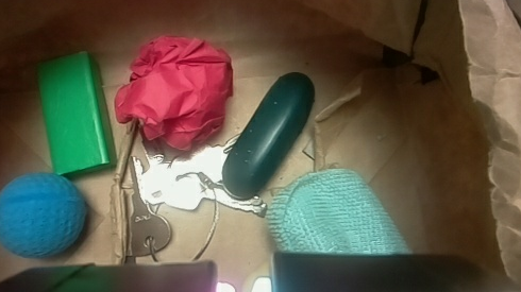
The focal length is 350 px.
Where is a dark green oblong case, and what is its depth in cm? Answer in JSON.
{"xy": [268, 136], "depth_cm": 17.4}
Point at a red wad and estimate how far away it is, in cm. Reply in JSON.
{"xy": [178, 91], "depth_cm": 15.6}
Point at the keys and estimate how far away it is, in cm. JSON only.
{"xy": [185, 189], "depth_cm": 19.0}
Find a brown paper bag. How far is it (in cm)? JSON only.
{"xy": [502, 168], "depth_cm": 8.6}
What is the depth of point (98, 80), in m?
0.191
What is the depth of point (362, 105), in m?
0.194
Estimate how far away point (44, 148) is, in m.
0.194
